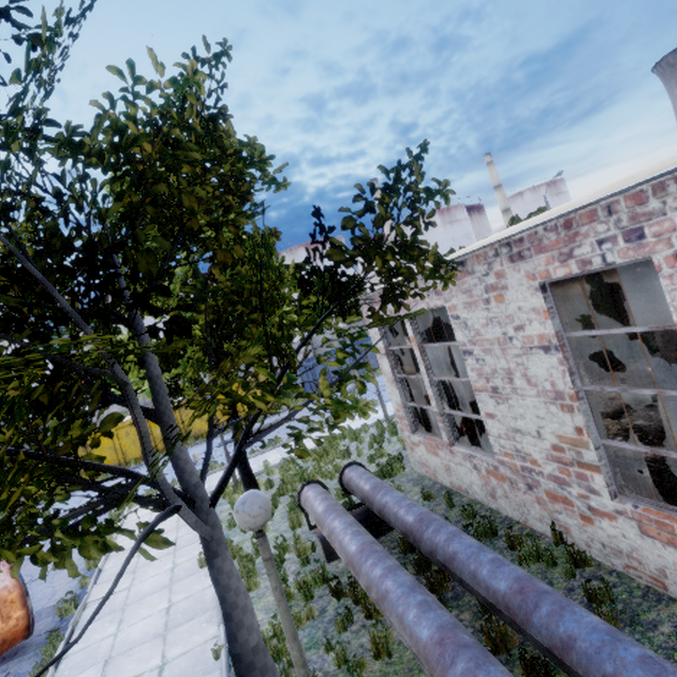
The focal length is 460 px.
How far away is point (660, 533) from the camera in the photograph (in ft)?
19.3

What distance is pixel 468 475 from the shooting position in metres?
10.2

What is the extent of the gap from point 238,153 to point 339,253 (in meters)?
1.67

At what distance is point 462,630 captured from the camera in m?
5.01

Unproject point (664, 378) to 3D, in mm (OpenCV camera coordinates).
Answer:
(9432, 1119, 13127)

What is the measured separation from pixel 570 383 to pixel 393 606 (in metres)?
3.68

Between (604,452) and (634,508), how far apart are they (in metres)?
0.74

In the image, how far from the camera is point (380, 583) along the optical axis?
20.6 feet

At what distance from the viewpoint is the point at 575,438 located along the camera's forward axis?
264 inches

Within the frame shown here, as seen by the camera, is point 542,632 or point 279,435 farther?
point 279,435

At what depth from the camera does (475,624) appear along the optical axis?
6827 mm

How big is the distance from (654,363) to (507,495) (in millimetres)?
9423

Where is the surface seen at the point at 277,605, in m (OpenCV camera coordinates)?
(-0.49, 2.21, 4.14)

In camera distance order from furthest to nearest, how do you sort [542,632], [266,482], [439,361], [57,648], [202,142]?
[266,482] → [439,361] → [57,648] → [202,142] → [542,632]

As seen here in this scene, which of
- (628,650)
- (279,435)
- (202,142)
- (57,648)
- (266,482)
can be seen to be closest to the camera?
(628,650)

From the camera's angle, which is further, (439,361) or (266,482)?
(266,482)

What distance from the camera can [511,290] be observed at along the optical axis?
688cm

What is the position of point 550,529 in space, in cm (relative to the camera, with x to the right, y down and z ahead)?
(357, 314, 795)

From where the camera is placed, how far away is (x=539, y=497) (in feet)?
26.4

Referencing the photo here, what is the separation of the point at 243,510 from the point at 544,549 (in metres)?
5.73

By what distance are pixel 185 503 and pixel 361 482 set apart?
5256 millimetres

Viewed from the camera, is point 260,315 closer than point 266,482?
Yes

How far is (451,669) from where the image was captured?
181 inches
